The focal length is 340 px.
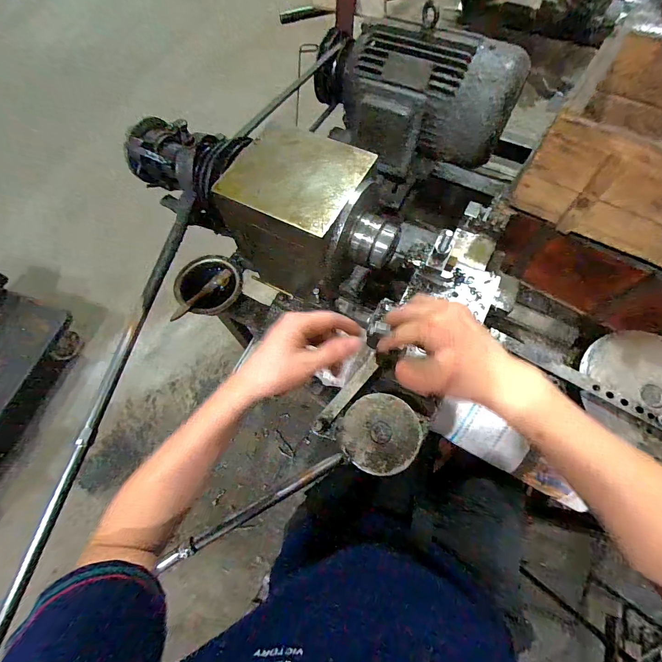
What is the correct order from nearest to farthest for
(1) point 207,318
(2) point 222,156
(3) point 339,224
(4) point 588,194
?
(3) point 339,224, (4) point 588,194, (2) point 222,156, (1) point 207,318

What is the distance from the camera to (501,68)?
1.763 ft

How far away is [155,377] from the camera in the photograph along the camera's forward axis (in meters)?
1.484

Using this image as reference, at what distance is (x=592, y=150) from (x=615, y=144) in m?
0.024

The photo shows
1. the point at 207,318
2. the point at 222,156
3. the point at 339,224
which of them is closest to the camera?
the point at 339,224

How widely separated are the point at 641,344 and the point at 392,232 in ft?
1.311

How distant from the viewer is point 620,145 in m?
0.404

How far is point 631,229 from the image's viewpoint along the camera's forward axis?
474mm

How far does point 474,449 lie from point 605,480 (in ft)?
1.125

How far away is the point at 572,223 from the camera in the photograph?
516 mm

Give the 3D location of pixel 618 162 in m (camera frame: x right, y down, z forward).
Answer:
(0.359, -0.210, 0.416)

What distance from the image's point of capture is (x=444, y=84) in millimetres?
561

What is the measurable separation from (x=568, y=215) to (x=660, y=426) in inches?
12.37

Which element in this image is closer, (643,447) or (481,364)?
(481,364)

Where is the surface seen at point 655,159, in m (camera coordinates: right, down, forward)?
(0.381, -0.201, 0.393)

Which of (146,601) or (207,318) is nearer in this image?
(146,601)

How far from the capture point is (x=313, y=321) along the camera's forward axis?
1.026 ft

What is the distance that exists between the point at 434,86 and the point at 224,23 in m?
0.564

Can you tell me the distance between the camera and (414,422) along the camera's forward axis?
1.415 ft

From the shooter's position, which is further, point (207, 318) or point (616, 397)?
point (207, 318)

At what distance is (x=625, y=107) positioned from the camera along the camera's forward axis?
21.46 inches

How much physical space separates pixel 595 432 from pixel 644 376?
0.324 meters

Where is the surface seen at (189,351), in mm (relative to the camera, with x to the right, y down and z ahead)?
(-635, 94, 1502)
